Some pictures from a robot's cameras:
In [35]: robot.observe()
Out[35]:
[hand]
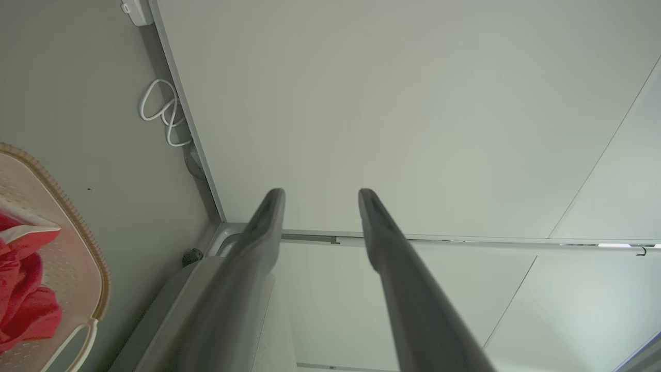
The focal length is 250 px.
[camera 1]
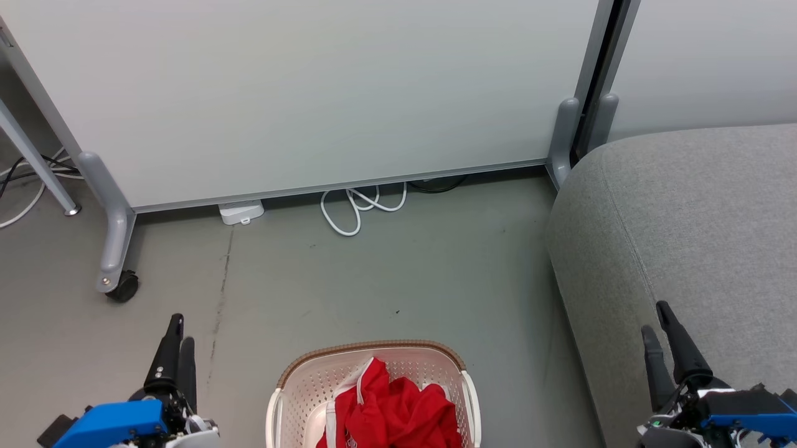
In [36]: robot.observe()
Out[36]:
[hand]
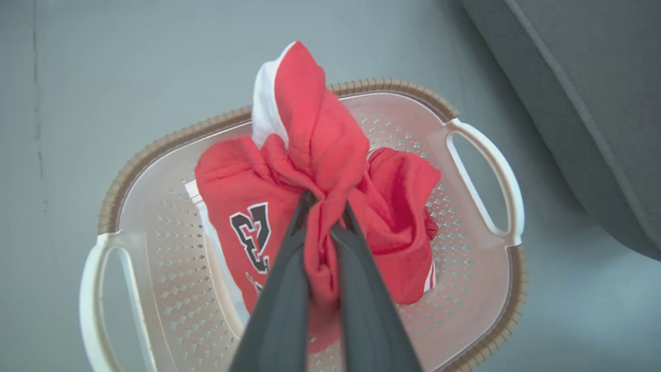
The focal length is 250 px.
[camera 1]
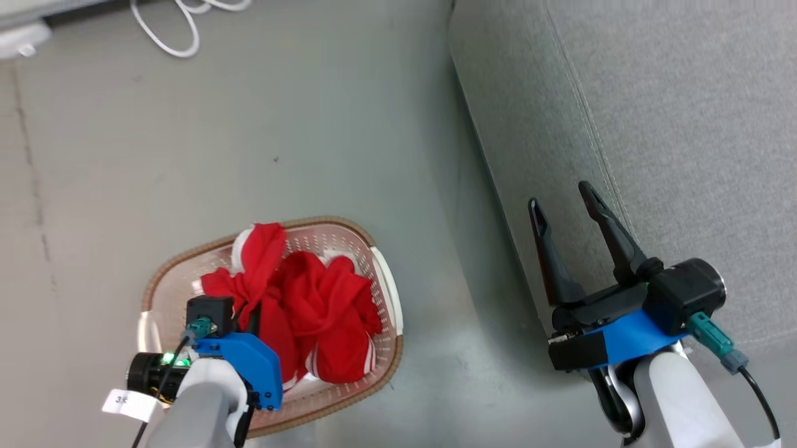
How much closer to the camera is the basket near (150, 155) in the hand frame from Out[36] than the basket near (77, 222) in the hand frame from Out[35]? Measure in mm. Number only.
148
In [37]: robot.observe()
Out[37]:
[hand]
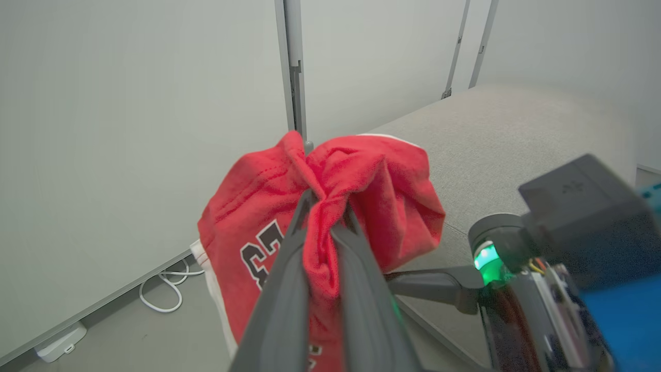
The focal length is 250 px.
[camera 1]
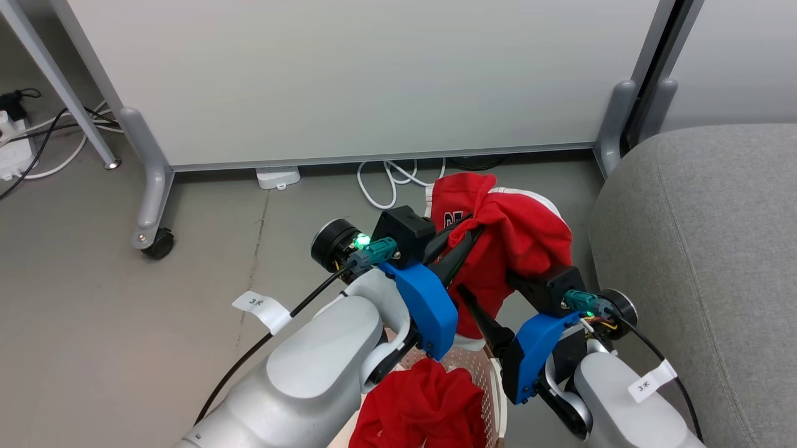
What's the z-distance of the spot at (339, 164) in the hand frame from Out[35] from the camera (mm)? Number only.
767
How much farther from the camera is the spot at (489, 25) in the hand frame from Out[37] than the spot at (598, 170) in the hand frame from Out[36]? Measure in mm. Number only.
914
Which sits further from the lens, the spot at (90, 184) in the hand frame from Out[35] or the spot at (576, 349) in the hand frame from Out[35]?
spot at (576, 349) in the hand frame from Out[35]
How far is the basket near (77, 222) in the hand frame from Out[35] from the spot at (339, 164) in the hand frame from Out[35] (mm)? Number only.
584
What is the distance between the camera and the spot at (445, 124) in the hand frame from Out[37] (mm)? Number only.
641
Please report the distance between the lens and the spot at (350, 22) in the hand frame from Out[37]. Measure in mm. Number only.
775
